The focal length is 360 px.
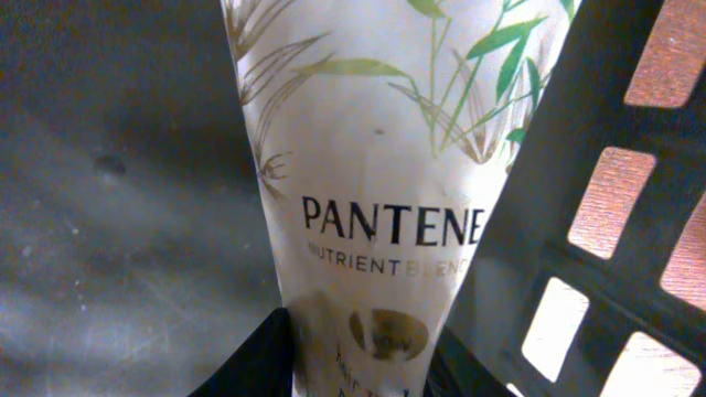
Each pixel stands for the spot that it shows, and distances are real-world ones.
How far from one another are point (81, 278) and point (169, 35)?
0.213 ft

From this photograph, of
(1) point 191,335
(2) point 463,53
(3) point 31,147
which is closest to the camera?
(2) point 463,53

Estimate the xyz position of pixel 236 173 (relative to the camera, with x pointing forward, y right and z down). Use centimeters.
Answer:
(9.0, -3.0, -0.6)

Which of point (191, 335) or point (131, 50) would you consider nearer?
point (131, 50)

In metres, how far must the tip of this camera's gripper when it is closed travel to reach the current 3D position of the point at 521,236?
0.052

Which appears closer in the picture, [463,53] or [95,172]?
[463,53]

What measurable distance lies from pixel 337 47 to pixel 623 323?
0.084m

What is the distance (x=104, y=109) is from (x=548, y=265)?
11.5cm

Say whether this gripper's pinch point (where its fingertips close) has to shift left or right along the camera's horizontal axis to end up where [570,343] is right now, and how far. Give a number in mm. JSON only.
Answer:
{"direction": "right", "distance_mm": 55}

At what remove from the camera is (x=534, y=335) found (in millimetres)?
96

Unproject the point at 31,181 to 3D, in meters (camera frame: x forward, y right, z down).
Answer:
(0.082, -0.075, -0.004)

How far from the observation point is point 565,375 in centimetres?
8.9

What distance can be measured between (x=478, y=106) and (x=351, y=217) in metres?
0.030

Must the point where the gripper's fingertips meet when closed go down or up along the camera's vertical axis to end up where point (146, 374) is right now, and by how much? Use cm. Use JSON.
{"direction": "down", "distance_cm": 1.7}

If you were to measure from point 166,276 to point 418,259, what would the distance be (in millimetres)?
70

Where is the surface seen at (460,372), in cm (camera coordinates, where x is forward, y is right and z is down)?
(6.2, 1.8, 3.0)

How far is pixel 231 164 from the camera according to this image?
0.089 m

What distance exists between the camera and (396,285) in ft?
0.210

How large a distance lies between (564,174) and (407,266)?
0.053m

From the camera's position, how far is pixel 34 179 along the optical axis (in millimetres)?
82

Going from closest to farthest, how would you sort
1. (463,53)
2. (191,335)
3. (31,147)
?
(463,53), (31,147), (191,335)

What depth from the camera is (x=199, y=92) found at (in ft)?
0.273

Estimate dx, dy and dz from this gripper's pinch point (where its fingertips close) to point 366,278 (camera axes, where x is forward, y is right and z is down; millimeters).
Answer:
(-31, 3, -20)

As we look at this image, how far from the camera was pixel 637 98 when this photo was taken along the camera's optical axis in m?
0.079

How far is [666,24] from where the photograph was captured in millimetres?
75

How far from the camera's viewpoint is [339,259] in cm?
6.5
